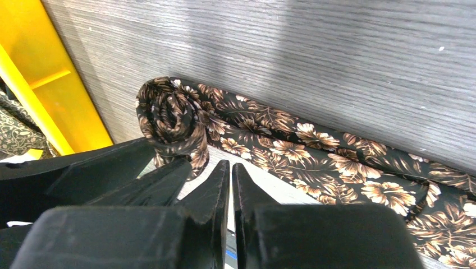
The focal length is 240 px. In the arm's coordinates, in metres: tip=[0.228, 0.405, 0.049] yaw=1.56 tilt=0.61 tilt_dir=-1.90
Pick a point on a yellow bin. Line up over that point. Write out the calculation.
Yellow bin: at (39, 74)
Where the gripper would land: (249, 145)
Error right in the picture ≈ -0.214 m
Error up in the picture ≈ 0.009 m
Picture right, in the arm's axes = (cos(yaw), sin(yaw)) = (cos(1.56), sin(1.56)) = (0.011, 1.000)
Picture up, in the arm's axes = (-sin(yaw), cos(yaw)) = (-1.000, 0.011)
Move = error right × picture right + error up × picture up = -0.214 × (0.011, 1.000) + 0.009 × (-1.000, 0.011) = (-0.011, -0.214) m
Goal = tip + move = (0.228, 0.405) + (-0.011, -0.214) = (0.217, 0.191) m
Distance to move = √((-0.011)² + (-0.214)²) = 0.214 m
Lined up before moving (within 0.02 m)? 0.214 ≥ 0.02, so no
